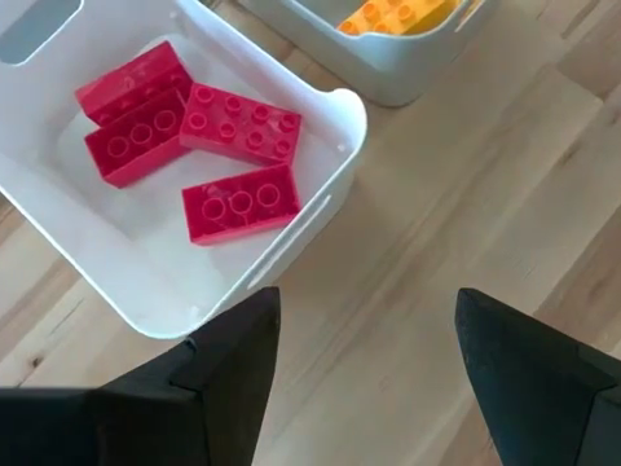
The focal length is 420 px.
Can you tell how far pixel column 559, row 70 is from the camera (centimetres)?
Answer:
Looks like 25.7 centimetres.
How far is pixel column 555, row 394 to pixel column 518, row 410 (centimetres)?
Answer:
The distance is about 1.3 centimetres.
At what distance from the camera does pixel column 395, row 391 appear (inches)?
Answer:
The camera is 9.1 inches from pixel column 395, row 391.
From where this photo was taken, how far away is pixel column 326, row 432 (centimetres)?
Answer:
23.1 centimetres from the camera.
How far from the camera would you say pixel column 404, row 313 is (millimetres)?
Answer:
Somewhere near 239 millimetres.
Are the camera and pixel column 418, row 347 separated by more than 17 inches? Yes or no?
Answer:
no
